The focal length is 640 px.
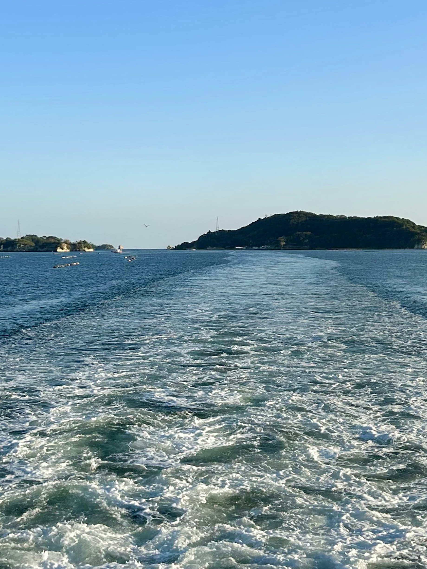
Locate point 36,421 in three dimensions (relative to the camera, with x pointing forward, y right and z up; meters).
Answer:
(11.96, -3.29, -2.51)

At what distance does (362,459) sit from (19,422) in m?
6.16

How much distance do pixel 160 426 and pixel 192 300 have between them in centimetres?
2365

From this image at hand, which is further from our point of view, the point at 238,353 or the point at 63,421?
the point at 238,353

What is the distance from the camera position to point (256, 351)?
18.7 m

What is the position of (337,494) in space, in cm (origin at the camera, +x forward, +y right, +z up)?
(843, 156, -264)

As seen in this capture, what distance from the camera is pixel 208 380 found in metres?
15.0

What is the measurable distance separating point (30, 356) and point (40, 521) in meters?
12.2

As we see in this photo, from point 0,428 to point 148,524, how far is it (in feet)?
16.8

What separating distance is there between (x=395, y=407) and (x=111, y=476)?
6.28 m

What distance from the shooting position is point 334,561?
6.62 m

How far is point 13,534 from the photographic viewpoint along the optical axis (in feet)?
23.9

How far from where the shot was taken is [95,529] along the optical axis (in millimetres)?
7408

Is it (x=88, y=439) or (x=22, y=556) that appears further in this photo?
(x=88, y=439)

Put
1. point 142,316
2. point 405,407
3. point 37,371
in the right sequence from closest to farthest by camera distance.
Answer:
1. point 405,407
2. point 37,371
3. point 142,316

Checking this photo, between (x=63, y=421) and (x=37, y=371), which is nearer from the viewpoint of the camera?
(x=63, y=421)

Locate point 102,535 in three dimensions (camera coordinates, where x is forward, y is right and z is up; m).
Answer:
(7.24, -1.24, -2.75)

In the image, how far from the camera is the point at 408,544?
7.11 metres

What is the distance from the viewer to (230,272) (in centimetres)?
6325

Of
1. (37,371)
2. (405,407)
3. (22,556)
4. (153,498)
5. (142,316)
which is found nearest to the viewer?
(22,556)

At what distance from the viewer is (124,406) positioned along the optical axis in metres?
12.7

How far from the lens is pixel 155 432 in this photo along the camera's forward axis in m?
11.0

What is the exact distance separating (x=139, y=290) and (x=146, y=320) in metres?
18.7
